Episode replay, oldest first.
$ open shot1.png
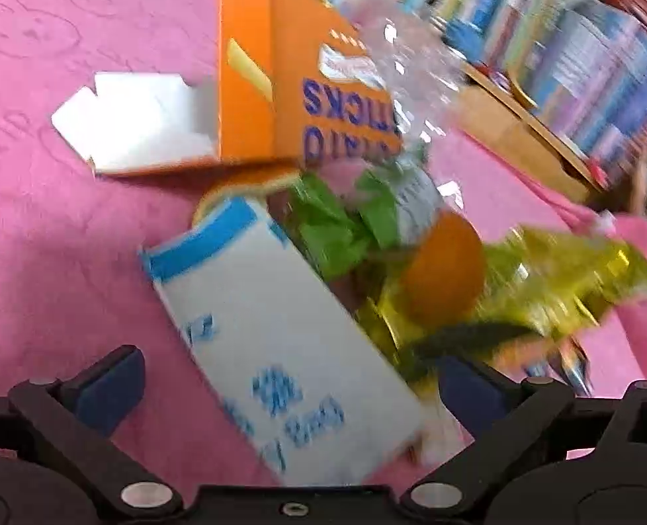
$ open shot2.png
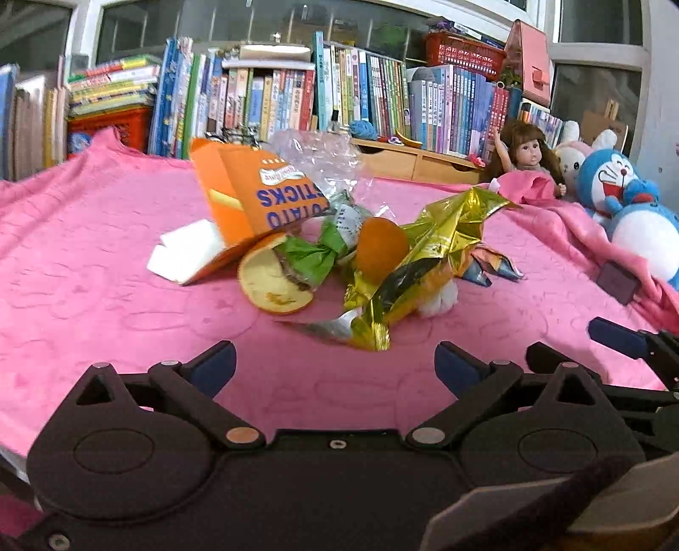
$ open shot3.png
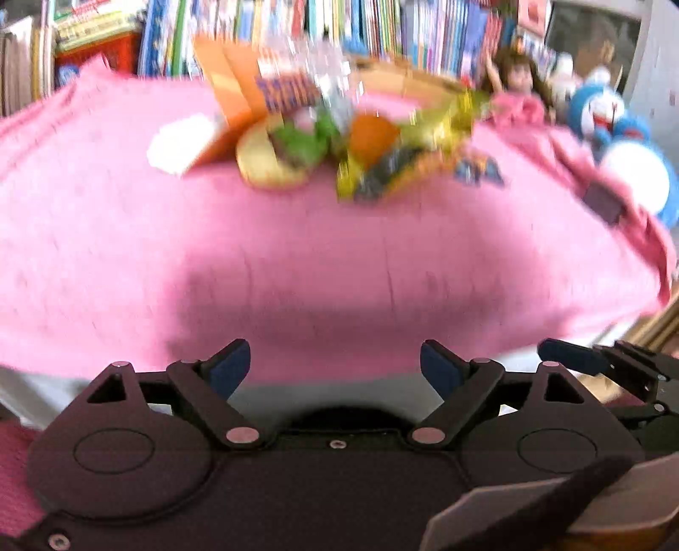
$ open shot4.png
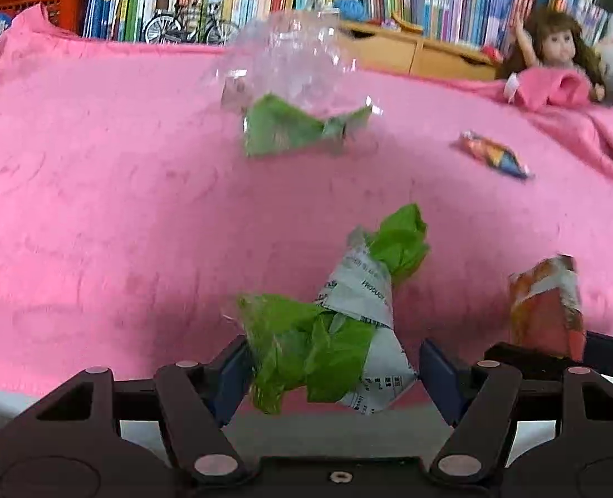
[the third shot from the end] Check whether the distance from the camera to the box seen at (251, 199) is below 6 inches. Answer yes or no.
No.

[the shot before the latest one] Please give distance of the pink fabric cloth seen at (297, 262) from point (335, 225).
Approx. 1.9 inches.

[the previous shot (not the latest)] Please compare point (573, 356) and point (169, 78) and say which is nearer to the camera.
Point (573, 356).

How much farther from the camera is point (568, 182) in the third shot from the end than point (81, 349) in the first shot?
16.8 inches.

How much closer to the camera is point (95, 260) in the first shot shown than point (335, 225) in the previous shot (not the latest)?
1.8 inches.

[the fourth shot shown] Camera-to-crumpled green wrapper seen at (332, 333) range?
Approx. 5.6 inches.

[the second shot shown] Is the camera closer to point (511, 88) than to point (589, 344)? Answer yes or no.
No.

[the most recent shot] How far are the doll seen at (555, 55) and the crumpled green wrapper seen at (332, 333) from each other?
Approx. 28.6 inches.

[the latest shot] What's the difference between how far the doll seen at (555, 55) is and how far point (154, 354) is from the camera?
Approx. 16.4 inches.

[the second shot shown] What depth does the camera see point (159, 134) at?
Approx. 22.2 inches.

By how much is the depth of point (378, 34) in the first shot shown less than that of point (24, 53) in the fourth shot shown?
9.9 inches.

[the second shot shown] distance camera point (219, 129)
Approx. 24.2 inches.

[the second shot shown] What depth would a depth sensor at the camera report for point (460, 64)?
Approx. 24.8 inches.

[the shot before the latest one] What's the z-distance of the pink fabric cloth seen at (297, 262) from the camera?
Approx. 7.2 inches.

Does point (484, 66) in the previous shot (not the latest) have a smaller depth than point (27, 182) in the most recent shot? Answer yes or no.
No.

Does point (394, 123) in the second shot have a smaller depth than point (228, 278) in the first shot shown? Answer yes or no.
No.

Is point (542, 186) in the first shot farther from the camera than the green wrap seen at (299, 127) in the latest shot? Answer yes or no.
Yes.

